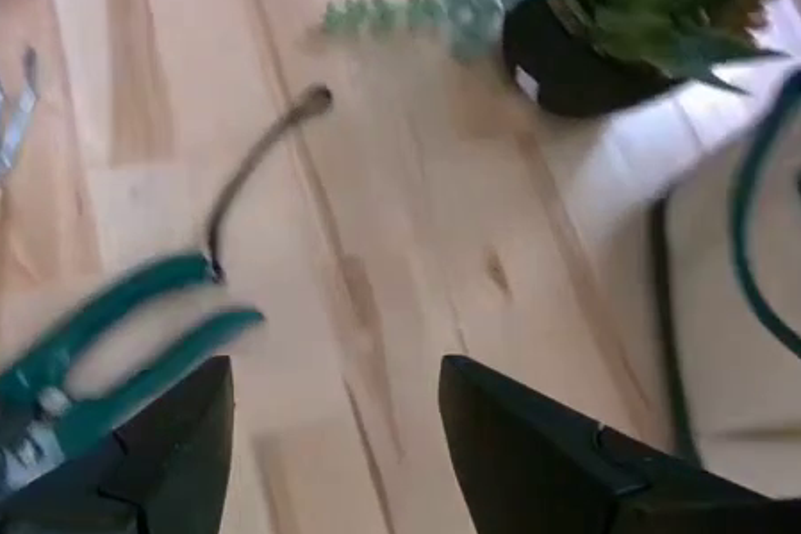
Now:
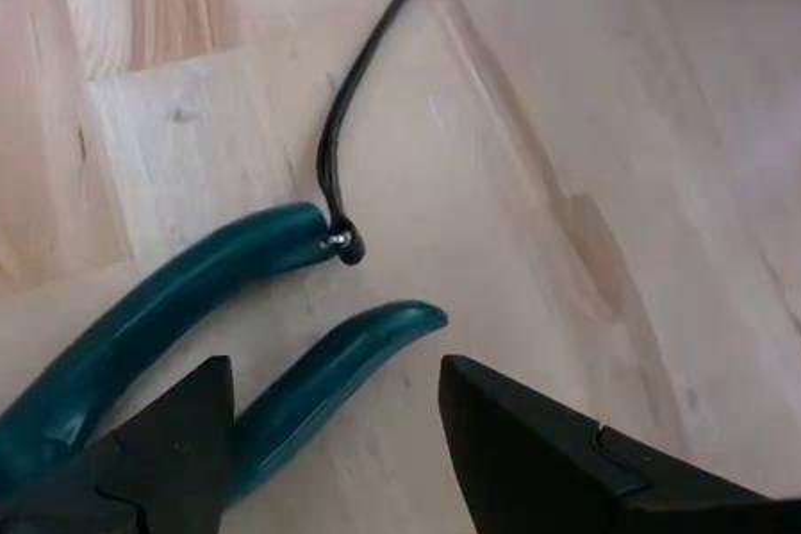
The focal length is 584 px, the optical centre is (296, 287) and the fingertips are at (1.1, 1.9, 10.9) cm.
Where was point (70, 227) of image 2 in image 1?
[67, 251]
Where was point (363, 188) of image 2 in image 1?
[232, 245]
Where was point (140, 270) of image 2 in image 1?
[105, 278]
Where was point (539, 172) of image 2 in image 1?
[333, 242]
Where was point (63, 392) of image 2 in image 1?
[61, 337]
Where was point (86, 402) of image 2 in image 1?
[68, 344]
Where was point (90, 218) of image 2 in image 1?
[79, 247]
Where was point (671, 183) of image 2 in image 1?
[406, 254]
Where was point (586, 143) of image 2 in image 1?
[362, 228]
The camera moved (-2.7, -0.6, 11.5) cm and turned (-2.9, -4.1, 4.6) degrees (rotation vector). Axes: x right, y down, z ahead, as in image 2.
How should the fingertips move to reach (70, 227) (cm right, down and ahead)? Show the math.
Same point in image 1: (67, 251)
Lens distortion: small
Without the rotation = (67, 251) rotated by (2.9, 4.1, -4.6) degrees = (110, 239)
Parallax in x = 110 - 70 = 40 px
Pixels from centre = 110 - 296 = -186 px
Depth = (focal length × move right - pixels from centre × move ahead) / parallax = (584 × (-2.7) - (-186) × 11.5) / 40 = (-1576.8 - (-2139)) / 40 = 562.2 / 40 = 14.1 cm
Right of the camera = (x - centre x) × depth / focal length = (70 - 296) × 14.1 / 584 = -5.5 cm
Down from the camera = (y - centre y) × depth / focal length = (227 - 287) × 14.1 / 584 = -1.4 cm
Offset = (right, down, depth) - fingertips = (-5.5, -1.4, 14.1) - (1.1, 1.9, 10.9) = (-6.6, -3.3, 3.2) cm
Is that point where the fingertips would close? no
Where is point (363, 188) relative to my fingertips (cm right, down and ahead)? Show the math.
Same point in image 1: (232, 245)
Lens distortion: small
Without the rotation = (232, 245) rotated by (2.9, 4.1, -4.6) degrees = (269, 219)
Parallax in x = 269 - 363 = -94 px
Pixels from centre = 269 - 296 = -27 px
Depth = (focal length × move right - pixels from centre × move ahead) / parallax = (584 × (-2.7) - (-27) × 11.5) / (-94) = (-1576.8 - (-310.5)) / (-94) = -1266.3 / (-94) = 13.5 cm
Right of the camera = (x - centre x) × depth / focal length = (363 - 296) × 13.5 / 584 = 1.5 cm
Down from the camera = (y - centre y) × depth / focal length = (188 - 287) × 13.5 / 584 = -2.3 cm
Offset = (right, down, depth) - fingertips = (1.5, -2.3, 13.5) - (1.1, 1.9, 10.9) = (0.4, -4.2, 2.6) cm
Is that point where the fingertips would close? no
